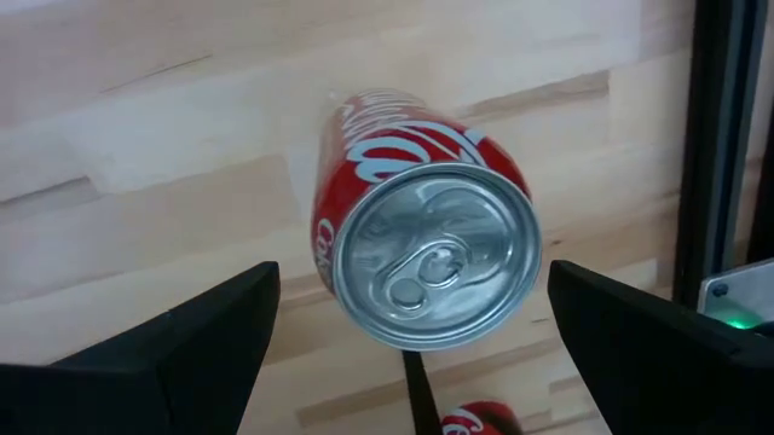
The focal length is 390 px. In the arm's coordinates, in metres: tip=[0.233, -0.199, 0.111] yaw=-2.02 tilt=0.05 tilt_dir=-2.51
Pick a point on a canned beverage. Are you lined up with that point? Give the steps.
Canned beverage: at (426, 230)
Going straight down, the gripper lands at: (424, 282)
Error right in the image ≈ -0.001 m
Error up in the image ≈ 0.018 m
Image right, in the arm's axes = (cos(yaw), sin(yaw)) = (cos(-2.02), sin(-2.02)) = (-0.434, -0.901)
Image up, in the arm's axes = (-sin(yaw), cos(yaw)) = (0.901, -0.434)
Move = error right × image right + error up × image up = -0.001 × (-0.434, -0.901) + 0.018 × (0.901, -0.434) = (0.017, -0.007) m
New position = tip + move = (0.233, -0.199) + (0.017, -0.007) = (0.250, -0.206) m
Distance to move = √(0.017² + (-0.007)²) = 0.018 m
Lined up (within 0.02 m)? 0.018 < 0.02, so yes
